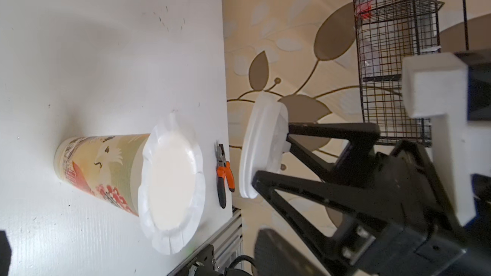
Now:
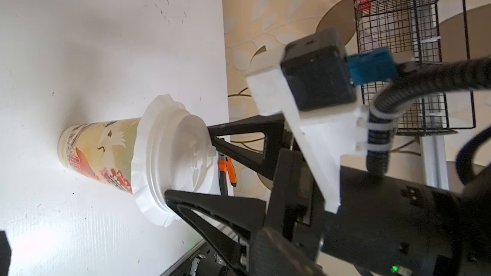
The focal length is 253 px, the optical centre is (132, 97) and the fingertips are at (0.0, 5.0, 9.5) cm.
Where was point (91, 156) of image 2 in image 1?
[87, 171]
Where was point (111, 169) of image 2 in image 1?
[107, 186]
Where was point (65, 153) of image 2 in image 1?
[61, 166]
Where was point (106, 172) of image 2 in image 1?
[102, 188]
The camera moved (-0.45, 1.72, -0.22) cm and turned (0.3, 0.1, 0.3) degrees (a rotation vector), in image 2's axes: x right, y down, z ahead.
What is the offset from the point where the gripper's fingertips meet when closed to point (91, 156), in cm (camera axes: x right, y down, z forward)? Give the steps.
In image 1: (87, 171)
Lens distortion: small, but non-square pixels can throw off triangulation
Estimated depth ≈ 27.4 cm
Right of the camera ≈ -4.5 cm
Down from the camera ≈ 6.0 cm
From the fingertips = (right, down, depth) − fingertips = (-4.5, 6.0, 27.4) − (0.0, 5.0, 9.5) = (-4.5, 1.0, 17.9) cm
Would closing now pinch that exact spot? no
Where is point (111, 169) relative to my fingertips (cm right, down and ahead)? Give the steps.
In image 1: (107, 186)
Lens distortion: small, but non-square pixels can throw off triangulation
Estimated depth ≈ 25.1 cm
Right of the camera ≈ -2.1 cm
Down from the camera ≈ 6.7 cm
From the fingertips = (right, down, depth) − fingertips = (-2.1, 6.7, 25.1) − (0.0, 5.0, 9.5) = (-2.1, 1.7, 15.6) cm
Would closing now pinch that exact spot? no
